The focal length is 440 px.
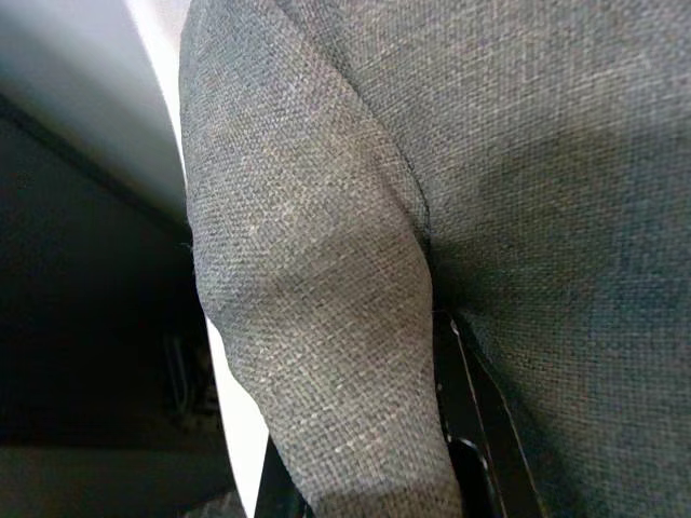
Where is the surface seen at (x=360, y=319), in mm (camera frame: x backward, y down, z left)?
(-64, 9, -2)

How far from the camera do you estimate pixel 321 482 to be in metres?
0.059

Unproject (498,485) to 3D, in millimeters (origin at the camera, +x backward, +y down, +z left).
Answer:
(-58, 30, -20)

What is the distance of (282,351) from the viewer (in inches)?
2.53

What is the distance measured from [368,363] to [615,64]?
0.175 feet

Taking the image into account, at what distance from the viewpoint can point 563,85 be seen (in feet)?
0.205

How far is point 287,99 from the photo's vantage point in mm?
78

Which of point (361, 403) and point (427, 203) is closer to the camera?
point (361, 403)

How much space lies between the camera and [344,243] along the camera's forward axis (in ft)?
0.220

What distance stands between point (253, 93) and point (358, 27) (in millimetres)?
23

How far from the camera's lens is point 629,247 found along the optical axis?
0.064 metres

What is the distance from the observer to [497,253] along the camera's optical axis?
7.8 cm

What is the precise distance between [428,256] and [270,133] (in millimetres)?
38

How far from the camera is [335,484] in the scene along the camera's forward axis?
0.058 m

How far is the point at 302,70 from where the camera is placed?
7.9 centimetres

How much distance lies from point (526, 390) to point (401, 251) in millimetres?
38

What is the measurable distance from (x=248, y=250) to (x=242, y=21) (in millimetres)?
47

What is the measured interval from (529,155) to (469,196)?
1.3 cm

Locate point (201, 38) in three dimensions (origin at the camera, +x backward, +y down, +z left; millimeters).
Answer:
(-93, -47, 32)
